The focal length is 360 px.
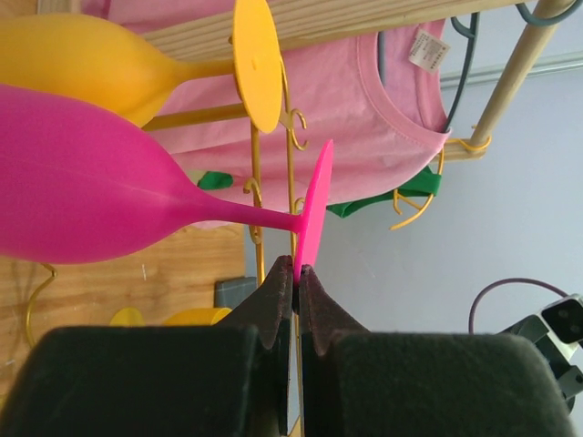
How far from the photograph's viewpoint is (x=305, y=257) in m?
0.138

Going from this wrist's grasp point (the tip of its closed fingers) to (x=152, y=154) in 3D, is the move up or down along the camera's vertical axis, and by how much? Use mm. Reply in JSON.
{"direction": "up", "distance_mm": 43}

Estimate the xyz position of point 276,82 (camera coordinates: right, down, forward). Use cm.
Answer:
(-1.3, -8.6, 21.9)

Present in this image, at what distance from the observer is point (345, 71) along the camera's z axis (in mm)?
374

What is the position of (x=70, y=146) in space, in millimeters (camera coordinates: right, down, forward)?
(-72, -24, 113)

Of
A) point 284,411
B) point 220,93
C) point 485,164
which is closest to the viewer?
point 284,411

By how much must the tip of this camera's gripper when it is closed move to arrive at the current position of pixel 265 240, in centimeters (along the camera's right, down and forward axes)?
(-8.5, 3.3, 81.9)

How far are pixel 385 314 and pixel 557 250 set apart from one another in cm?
39.5

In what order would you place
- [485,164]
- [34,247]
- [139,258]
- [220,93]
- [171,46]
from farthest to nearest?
1. [485,164]
2. [139,258]
3. [220,93]
4. [171,46]
5. [34,247]

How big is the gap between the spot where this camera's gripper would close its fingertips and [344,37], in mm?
273

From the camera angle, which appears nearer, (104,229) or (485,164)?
(104,229)

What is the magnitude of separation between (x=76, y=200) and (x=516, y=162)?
0.895m

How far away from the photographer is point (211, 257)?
78.0 centimetres

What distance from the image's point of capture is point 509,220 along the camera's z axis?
0.790 m

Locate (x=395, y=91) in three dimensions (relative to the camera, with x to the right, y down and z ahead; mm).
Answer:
(108, -143, 388)

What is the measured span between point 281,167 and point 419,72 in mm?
187

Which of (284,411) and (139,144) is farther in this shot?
(139,144)

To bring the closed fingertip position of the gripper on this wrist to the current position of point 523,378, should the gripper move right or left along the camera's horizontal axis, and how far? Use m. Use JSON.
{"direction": "right", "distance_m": 0.021}

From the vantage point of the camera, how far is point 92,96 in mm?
185

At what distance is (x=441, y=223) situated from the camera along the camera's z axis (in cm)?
83.8

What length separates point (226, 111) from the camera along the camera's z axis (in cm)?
24.9

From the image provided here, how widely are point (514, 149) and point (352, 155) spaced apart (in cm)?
57.6

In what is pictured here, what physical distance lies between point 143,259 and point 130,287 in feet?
0.169

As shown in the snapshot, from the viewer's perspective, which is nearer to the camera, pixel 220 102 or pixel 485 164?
pixel 220 102

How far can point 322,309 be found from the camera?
9.1 centimetres

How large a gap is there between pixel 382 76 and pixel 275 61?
0.654 ft

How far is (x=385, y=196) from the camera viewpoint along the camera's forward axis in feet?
2.310
